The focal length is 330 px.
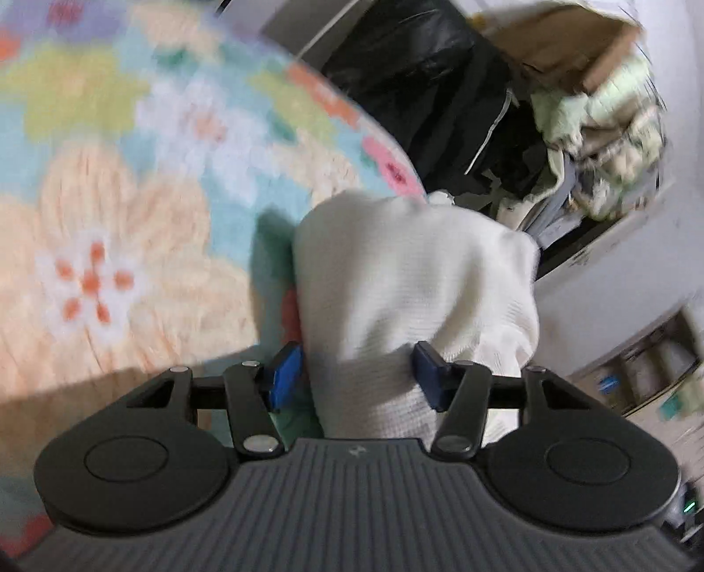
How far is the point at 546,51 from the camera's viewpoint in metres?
0.697

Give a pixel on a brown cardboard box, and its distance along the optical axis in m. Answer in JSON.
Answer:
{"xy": [565, 47], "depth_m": 0.648}

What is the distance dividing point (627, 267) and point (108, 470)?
2.827 meters

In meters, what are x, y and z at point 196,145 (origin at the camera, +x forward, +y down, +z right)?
(0.195, -0.096, -0.107)

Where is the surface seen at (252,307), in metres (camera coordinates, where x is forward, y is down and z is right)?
(0.159, 0.011, -0.049)

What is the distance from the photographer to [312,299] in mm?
161

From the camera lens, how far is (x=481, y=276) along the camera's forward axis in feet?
0.538

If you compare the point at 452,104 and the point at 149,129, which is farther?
the point at 452,104

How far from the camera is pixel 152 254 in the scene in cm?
12.8

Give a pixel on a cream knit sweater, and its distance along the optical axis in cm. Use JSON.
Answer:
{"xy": [415, 282], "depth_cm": 15.6}

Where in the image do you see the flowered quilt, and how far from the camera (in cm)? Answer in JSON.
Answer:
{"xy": [132, 184], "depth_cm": 13.7}

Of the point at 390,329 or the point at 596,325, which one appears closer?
the point at 390,329

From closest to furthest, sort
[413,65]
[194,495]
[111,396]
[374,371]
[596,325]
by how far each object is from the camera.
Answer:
[194,495]
[111,396]
[374,371]
[413,65]
[596,325]

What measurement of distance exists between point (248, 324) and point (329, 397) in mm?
51

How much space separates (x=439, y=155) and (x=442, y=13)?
0.441 m

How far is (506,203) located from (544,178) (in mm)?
188

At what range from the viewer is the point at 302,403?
149 mm

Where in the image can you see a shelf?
[653,361]

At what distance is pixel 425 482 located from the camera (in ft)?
0.169

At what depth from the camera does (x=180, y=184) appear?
0.165 meters

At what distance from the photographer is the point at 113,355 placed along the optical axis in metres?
0.092
